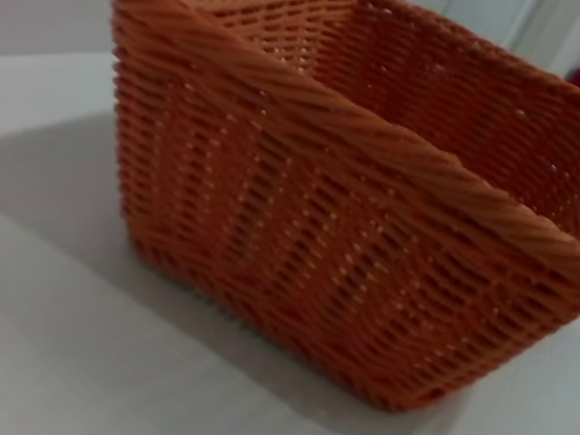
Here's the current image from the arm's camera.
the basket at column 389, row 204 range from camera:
246 millimetres
